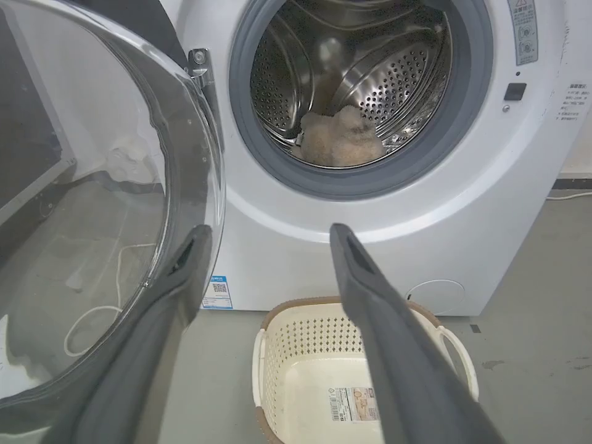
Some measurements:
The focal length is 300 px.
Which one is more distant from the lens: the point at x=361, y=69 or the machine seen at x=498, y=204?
The point at x=361, y=69 is the farther one.
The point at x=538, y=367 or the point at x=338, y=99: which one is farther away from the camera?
The point at x=338, y=99 is the more distant one.
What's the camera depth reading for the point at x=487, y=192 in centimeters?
Depth: 46.5 centimetres.
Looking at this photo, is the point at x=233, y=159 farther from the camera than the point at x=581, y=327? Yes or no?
no
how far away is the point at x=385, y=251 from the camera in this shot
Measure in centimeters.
The depth is 54.4 centimetres.
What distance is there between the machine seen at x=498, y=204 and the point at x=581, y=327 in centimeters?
Best guess: 42.8 centimetres.
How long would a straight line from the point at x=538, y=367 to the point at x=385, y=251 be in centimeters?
About 38.7 centimetres.
